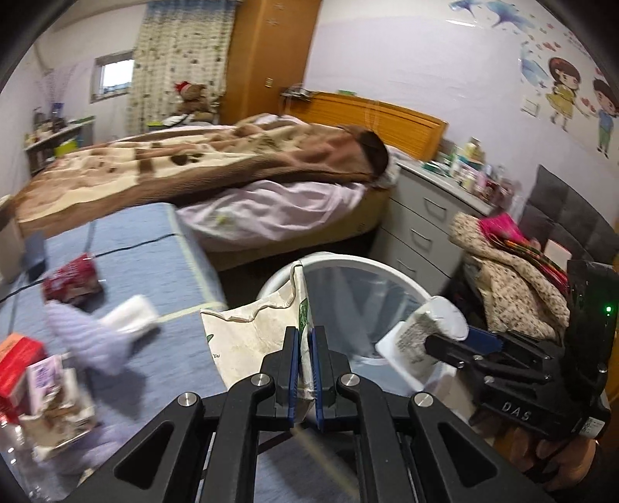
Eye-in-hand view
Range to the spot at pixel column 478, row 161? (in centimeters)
81.3 cm
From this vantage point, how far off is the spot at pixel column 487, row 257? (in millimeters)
499 mm
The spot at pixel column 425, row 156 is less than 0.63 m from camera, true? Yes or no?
no
